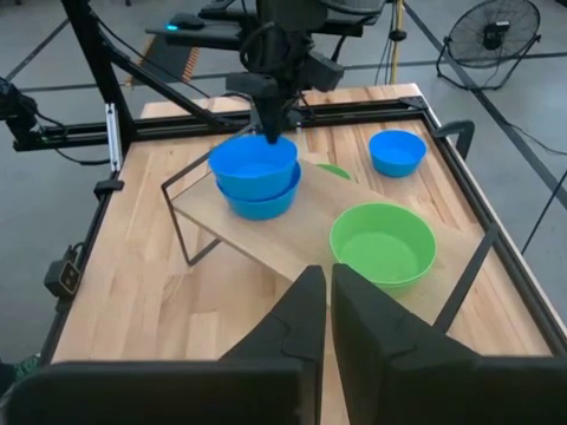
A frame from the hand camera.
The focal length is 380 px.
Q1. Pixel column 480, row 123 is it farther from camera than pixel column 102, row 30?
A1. Yes

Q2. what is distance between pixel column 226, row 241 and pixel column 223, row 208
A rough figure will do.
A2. About 0.06 metres

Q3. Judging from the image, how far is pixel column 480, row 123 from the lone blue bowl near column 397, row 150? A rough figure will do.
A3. About 1.93 metres

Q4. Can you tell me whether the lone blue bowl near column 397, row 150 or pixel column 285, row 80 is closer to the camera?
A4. Pixel column 285, row 80

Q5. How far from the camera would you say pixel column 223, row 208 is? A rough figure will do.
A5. About 0.56 metres

